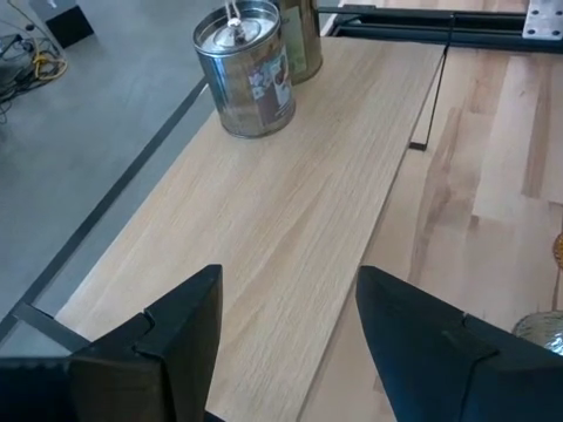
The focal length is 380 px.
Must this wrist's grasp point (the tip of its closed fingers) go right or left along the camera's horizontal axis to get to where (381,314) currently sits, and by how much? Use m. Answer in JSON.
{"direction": "right", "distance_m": 0.021}

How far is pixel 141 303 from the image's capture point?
27.5 cm

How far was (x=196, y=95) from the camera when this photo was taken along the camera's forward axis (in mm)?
2217

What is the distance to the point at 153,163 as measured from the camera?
6.291 ft

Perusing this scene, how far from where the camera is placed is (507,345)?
0.211 feet

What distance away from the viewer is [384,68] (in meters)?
0.39

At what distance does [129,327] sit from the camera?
0.07m

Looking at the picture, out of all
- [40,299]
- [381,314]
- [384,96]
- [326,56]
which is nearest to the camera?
[381,314]

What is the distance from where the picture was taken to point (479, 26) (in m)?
0.65

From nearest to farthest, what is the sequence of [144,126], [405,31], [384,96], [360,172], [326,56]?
[360,172] < [384,96] < [326,56] < [405,31] < [144,126]

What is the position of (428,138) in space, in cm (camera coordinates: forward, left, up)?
(53.5, -20.1, 9.9)

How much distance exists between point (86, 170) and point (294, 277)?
2.02m

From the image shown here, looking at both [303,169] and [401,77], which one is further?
[401,77]

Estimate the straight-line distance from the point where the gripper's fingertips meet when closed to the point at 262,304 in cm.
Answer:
16.5

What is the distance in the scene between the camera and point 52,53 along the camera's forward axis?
109.57 inches

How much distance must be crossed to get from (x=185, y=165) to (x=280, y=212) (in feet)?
0.36

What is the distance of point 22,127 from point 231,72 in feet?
8.57

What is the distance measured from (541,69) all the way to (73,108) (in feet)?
8.25

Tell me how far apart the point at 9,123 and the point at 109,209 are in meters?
1.27

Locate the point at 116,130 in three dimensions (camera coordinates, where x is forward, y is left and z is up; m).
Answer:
(2.137, 0.954, 0.465)

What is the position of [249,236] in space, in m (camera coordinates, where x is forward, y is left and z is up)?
(0.299, 0.026, -0.020)

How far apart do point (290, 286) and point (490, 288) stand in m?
0.25

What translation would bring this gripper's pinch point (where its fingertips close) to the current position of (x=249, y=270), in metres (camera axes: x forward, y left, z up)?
(0.173, 0.027, -0.024)

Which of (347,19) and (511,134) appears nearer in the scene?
(511,134)

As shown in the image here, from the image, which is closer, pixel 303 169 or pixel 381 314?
pixel 381 314

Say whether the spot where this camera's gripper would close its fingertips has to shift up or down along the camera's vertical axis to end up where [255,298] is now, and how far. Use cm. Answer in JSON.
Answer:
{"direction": "down", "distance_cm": 4.2}

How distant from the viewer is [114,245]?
1.014 ft
